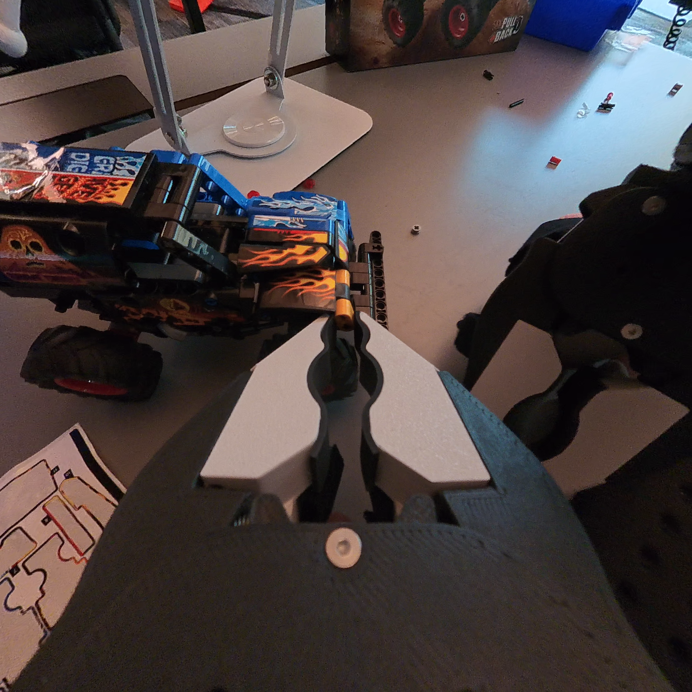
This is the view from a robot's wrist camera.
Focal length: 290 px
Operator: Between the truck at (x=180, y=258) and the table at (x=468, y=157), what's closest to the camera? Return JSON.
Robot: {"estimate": "truck"}
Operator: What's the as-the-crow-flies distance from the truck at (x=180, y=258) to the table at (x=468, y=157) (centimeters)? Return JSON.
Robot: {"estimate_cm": 32}
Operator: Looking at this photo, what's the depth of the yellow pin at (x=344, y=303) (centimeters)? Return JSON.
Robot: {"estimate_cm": 13}
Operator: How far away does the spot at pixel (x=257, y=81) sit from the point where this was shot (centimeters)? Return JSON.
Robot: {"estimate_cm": 35}
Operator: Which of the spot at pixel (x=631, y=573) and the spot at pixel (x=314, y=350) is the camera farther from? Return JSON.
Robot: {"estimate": "spot at pixel (x=631, y=573)"}
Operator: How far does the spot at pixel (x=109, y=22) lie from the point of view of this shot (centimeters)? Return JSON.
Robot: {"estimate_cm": 88}
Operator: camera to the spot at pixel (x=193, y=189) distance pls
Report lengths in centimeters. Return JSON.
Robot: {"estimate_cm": 12}
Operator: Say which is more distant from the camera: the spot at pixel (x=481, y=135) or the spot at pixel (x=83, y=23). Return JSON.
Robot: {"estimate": "spot at pixel (x=83, y=23)"}
